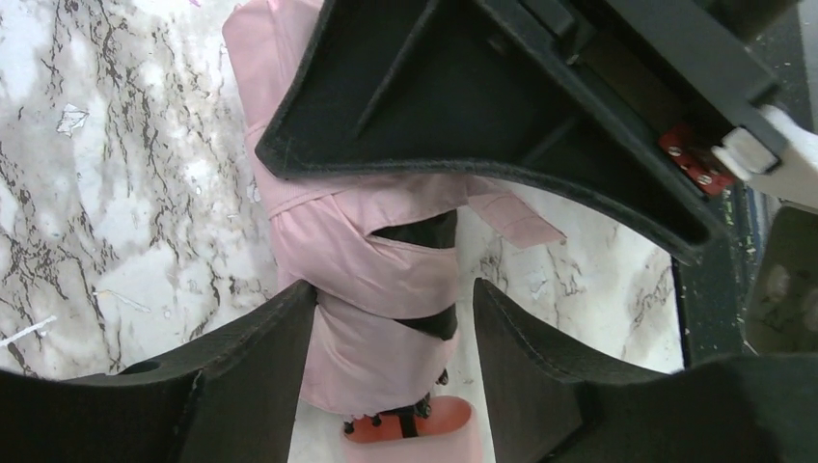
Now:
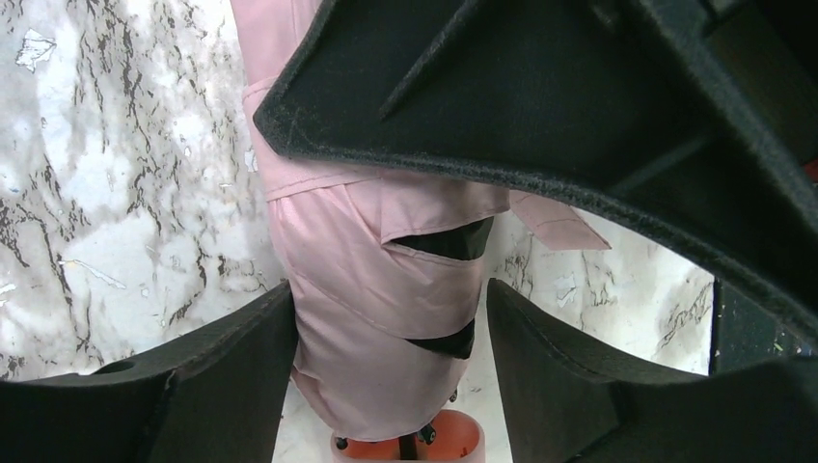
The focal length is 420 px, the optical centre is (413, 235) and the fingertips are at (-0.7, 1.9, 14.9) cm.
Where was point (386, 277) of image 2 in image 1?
[371, 266]
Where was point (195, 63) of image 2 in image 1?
[201, 118]
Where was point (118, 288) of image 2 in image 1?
[144, 312]
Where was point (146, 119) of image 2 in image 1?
[162, 166]
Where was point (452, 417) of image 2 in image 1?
[445, 400]
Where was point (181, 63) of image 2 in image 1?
[190, 118]
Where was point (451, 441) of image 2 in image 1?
[446, 417]
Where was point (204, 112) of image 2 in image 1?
[211, 156]
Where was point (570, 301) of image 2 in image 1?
[543, 293]
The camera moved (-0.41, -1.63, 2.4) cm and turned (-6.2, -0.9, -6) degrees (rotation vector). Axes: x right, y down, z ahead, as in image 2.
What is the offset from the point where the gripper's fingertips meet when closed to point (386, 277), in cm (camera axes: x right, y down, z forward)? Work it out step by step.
Match in image 1: (371, 266)
Lens distortion: small
Without the rotation = (371, 266) rotated by (6.2, 0.9, 6) degrees = (377, 216)
Parallax in y = 216 - 277 = -61 px
Pixels from centre = 216 - 235 = -19 px
Depth = (focal length * move down - pixels from centre * move ahead) / parallax = (420 * (-1.63) - (-19) * 2.4) / (-61) = (-684.6 - (-45.6)) / (-61) = -639 / (-61) = 10.5 cm
Right of the camera = (x - centre x) * depth / focal length = (386 - 413) * 10.5 / 420 = -0.7 cm
Down from the camera = (y - centre y) * depth / focal length = (277 - 235) * 10.5 / 420 = 1.1 cm
Offset = (right, down, depth) - fingertips = (-0.7, 1.1, 10.5) - (-0.7, 1.9, 14.9) = (0.0, -0.8, -4.4) cm
If I closed now, would that point be between the fingertips? no
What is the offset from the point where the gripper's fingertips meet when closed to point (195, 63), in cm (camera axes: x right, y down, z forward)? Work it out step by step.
Match in image 1: (201, 118)
Lens distortion: small
Without the rotation = (201, 118) rotated by (6.2, 0.9, 6) degrees = (217, 46)
Parallax in x = 217 - 195 = 22 px
Pixels from centre = 217 - 413 = -196 px
Depth = (focal length * move right - pixels from centre * move ahead) / parallax = (420 * (-0.41) - (-196) * 2.4) / 22 = (-172.2 - (-470.4)) / 22 = 298.2 / 22 = 13.6 cm
Right of the camera = (x - centre x) * depth / focal length = (195 - 413) * 13.6 / 420 = -7.1 cm
Down from the camera = (y - centre y) * depth / focal length = (63 - 235) * 13.6 / 420 = -5.6 cm
Offset = (right, down, depth) - fingertips = (-7.1, -5.6, 13.6) - (-0.7, 1.9, 14.9) = (-6.4, -7.5, -1.3) cm
If I closed now, would that point be between the fingertips? no
